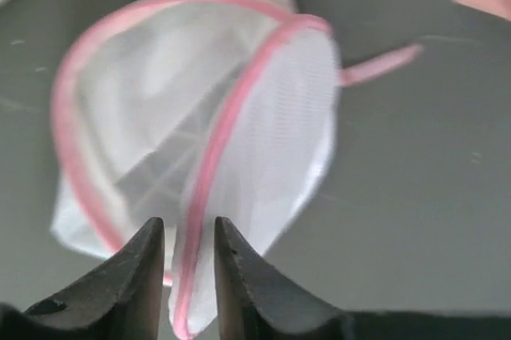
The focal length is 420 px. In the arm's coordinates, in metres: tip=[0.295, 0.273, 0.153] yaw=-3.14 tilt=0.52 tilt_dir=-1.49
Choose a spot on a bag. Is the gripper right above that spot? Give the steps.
Bag: pixel (195, 99)
Spot straight below the gripper: (188, 225)
Error right in the image ≈ -0.002 m
Error up in the image ≈ 0.026 m
Image right, in the arm's axes = (cos(yaw), sin(yaw)) = (cos(-3.14), sin(-3.14)) = (-1.000, -0.002)
Image up, in the arm's axes = (-sin(yaw), cos(yaw)) = (0.002, -1.000)
Move = error right × image right + error up × image up = -0.002 × (-1.000, -0.002) + 0.026 × (0.002, -1.000) = (0.002, -0.026) m
New position = tip + move = (0.295, 0.273) + (0.002, -0.026) = (0.297, 0.247) m
Length of the move = √(0.002² + (-0.026)²) = 0.026 m
Lined up (within 0.02 m)? 0.026 ≥ 0.02, so no
